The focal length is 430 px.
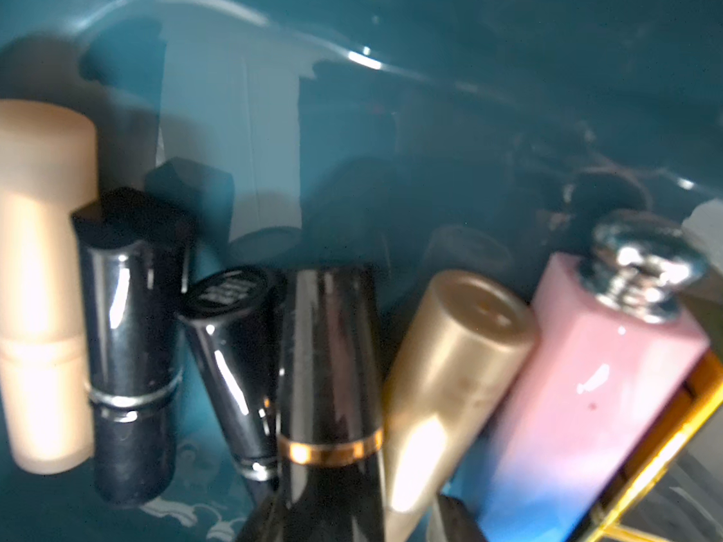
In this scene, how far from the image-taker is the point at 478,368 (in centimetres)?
7.3

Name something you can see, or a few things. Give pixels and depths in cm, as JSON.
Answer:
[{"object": "black lipstick", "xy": [331, 360], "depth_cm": 7.3}, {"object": "beige tube", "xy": [30, 280], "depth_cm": 8.2}, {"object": "pink bottle", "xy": [588, 386], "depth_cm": 6.9}, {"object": "gold tube", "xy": [448, 386], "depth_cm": 7.6}]

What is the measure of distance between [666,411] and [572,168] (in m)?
0.041

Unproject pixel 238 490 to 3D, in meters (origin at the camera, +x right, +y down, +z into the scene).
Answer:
(-0.036, 0.060, 0.128)

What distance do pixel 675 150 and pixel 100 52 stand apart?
100 mm

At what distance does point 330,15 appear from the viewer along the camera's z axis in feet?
0.226

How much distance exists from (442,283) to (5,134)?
77 mm

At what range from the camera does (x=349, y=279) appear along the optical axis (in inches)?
3.09

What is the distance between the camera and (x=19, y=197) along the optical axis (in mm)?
75

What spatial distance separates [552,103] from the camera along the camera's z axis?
7.1cm

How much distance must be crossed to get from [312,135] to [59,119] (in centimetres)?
4.3

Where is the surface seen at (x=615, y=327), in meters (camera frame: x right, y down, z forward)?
(0.037, 0.008, 0.064)

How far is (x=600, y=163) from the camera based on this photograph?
0.245 feet

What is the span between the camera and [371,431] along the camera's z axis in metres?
0.074

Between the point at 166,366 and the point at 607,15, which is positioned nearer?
the point at 607,15

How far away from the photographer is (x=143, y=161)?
8.6cm
